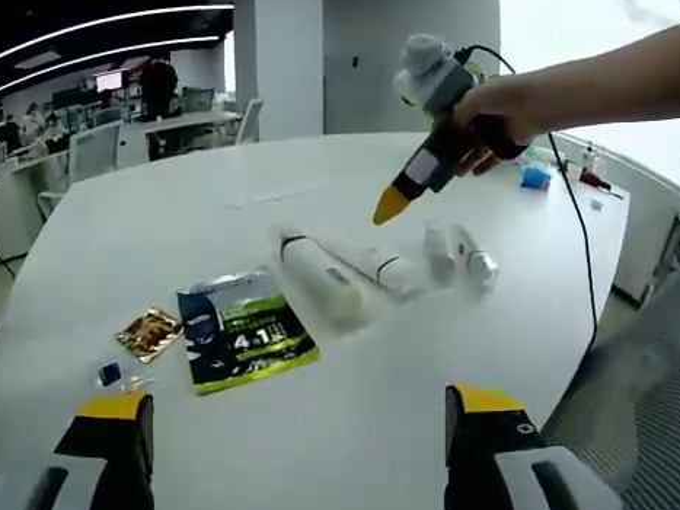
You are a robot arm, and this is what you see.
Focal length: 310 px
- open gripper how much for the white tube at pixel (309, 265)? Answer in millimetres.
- about 43 millimetres
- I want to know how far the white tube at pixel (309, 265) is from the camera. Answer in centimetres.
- about 34.1 centimetres
